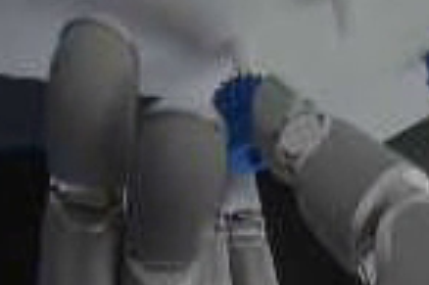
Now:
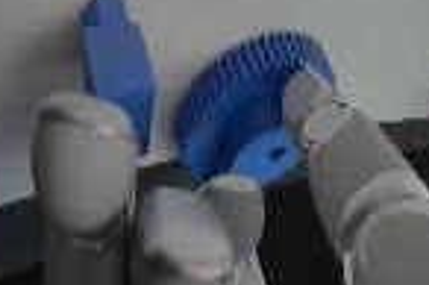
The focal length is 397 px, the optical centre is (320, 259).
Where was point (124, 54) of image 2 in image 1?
moved
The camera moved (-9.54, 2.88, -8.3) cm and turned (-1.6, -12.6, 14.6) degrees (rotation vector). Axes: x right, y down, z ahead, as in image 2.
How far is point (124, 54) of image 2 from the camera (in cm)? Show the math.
Same point in image 1: it moved, so can't triangulate
Depth by eye ≈ 7.0 cm
